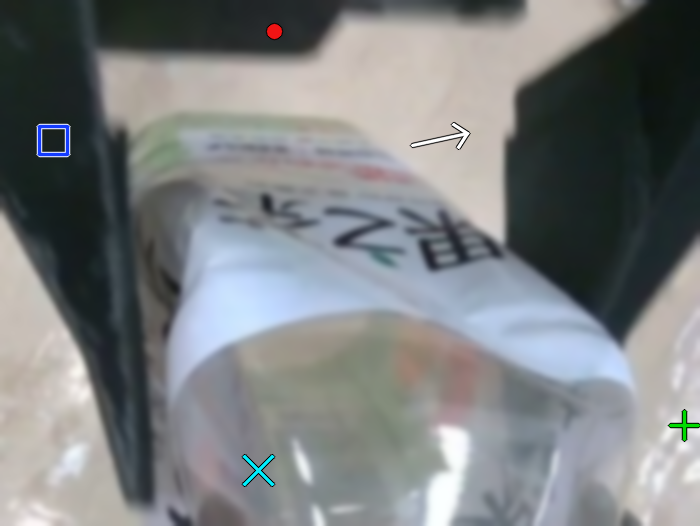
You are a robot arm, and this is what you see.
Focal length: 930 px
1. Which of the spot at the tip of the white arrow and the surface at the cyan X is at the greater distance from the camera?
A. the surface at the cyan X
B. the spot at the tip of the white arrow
B
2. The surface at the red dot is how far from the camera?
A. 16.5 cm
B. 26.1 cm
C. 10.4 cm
A
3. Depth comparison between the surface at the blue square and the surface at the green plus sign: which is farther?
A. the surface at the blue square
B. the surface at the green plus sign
B
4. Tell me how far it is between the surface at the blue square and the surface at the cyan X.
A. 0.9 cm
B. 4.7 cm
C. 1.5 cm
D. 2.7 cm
B
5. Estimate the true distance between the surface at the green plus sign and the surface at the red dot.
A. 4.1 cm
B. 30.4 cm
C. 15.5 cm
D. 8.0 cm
B
